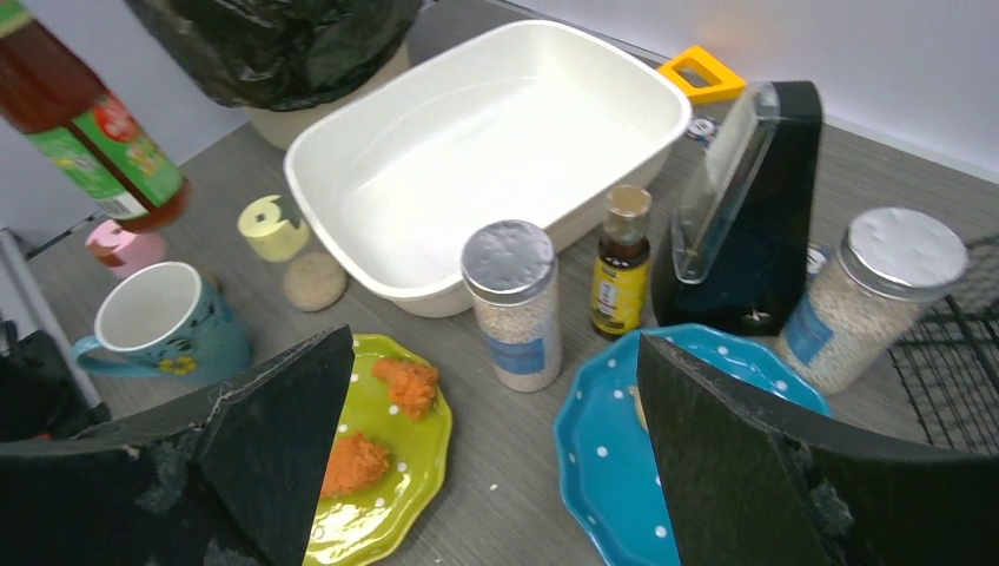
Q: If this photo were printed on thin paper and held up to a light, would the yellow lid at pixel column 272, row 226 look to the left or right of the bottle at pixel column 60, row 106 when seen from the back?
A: left
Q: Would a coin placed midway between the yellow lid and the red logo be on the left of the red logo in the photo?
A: no
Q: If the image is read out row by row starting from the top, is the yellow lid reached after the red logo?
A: yes
